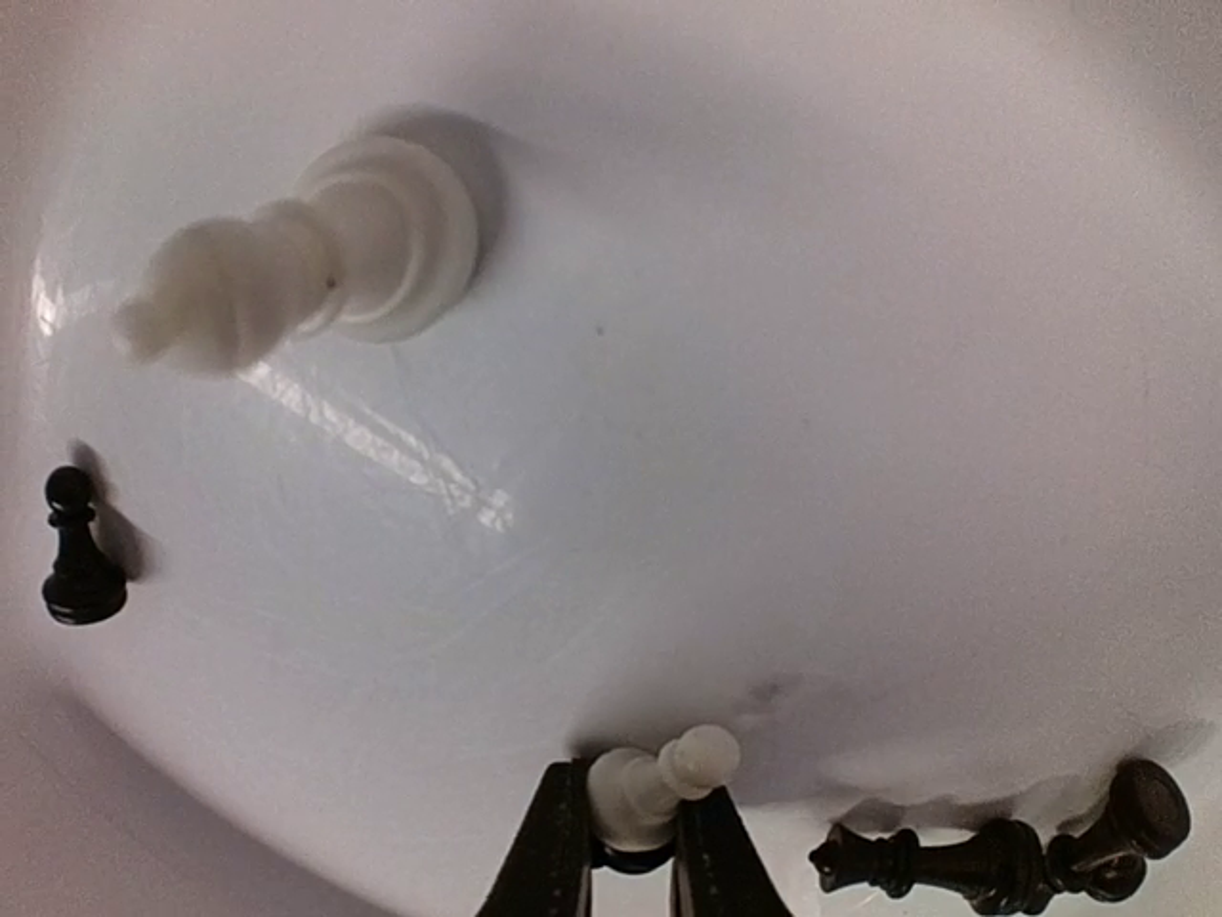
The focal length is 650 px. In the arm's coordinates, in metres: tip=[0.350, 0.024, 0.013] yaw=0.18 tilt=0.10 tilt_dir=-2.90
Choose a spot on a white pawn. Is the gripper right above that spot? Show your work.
White pawn: at (638, 788)
Where the gripper would land: (632, 795)
Offset right in the image ≈ 0.002 m
Offset up in the image ≈ 0.014 m
Image right, in the arm's axes = (cos(yaw), sin(yaw)) = (cos(0.18), sin(0.18)) = (0.984, 0.179)
Image up, in the arm's axes = (-sin(yaw), cos(yaw)) = (-0.179, 0.984)
Move = offset right × image right + offset up × image up = 0.002 × (0.984, 0.179) + 0.014 × (-0.179, 0.984) = (-0.001, 0.014) m
Target = tip + move = (0.350, 0.024) + (-0.001, 0.014) = (0.349, 0.038) m
Distance to move = √((-0.001)² + 0.014²) = 0.014 m
Lined up (within 0.02 m)? 0.014 < 0.02, so yes
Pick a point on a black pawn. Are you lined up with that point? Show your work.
Black pawn: at (86, 587)
Where the gripper would land: (632, 795)
Offset right in the image ≈ -0.084 m
Offset up in the image ≈ 0.039 m
Image right, in the arm's axes = (cos(yaw), sin(yaw)) = (cos(0.18), sin(0.18)) = (0.984, 0.179)
Image up, in the arm's axes = (-sin(yaw), cos(yaw)) = (-0.179, 0.984)
Move = offset right × image right + offset up × image up = -0.084 × (0.984, 0.179) + 0.039 × (-0.179, 0.984) = (-0.090, 0.023) m
Target = tip + move = (0.350, 0.024) + (-0.090, 0.023) = (0.260, 0.047) m
Distance to move = √((-0.090)² + 0.023²) = 0.093 m
Lined up (within 0.02 m)? 0.093 ≥ 0.02, so no
